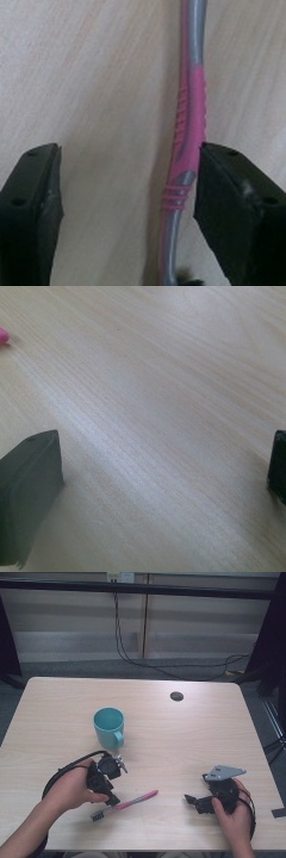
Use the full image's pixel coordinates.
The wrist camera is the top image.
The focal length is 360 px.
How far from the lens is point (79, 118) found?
130 millimetres

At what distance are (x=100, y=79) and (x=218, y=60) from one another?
4.6 centimetres

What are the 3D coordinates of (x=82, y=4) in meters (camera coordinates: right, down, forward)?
(-0.022, -0.050, 0.130)

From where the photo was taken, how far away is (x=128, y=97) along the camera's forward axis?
135 millimetres

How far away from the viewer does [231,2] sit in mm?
145

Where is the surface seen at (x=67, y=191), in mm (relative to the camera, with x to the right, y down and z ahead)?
(-28, 18, 129)

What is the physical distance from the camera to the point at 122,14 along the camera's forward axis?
5.26 inches

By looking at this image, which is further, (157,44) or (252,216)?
(157,44)

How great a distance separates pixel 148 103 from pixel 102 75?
20 millimetres

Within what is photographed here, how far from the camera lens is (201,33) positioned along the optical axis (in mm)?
139

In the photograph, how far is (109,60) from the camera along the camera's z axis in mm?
132

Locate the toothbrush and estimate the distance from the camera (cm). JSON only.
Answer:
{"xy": [195, 92], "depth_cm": 13.5}

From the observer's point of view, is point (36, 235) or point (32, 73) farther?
point (32, 73)

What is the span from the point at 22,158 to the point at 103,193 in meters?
0.047

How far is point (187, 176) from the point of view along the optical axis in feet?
0.440

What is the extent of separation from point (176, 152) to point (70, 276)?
0.060m

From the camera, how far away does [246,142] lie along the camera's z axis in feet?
0.482

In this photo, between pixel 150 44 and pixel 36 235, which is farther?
pixel 150 44
